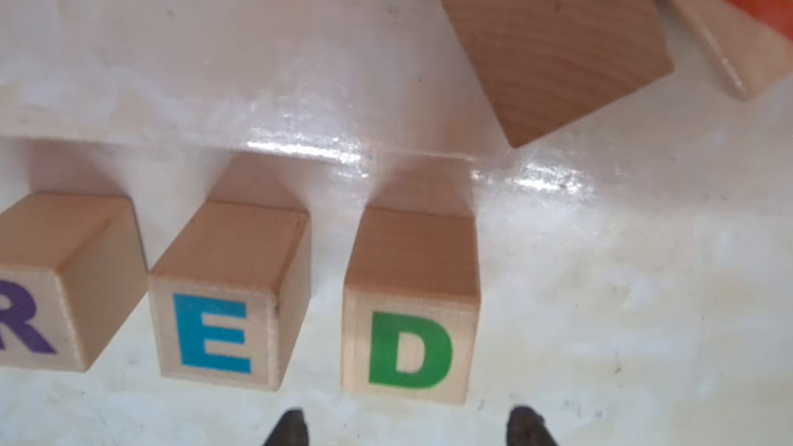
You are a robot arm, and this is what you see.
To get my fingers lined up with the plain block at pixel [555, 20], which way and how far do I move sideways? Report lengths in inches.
Should be 1 in to the right.
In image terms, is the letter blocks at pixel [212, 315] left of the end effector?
yes
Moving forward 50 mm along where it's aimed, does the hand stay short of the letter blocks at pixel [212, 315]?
no
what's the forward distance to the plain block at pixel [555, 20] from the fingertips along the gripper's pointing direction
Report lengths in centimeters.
Around 2 cm forward.
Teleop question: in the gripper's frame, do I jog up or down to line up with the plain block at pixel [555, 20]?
The gripper should go up.
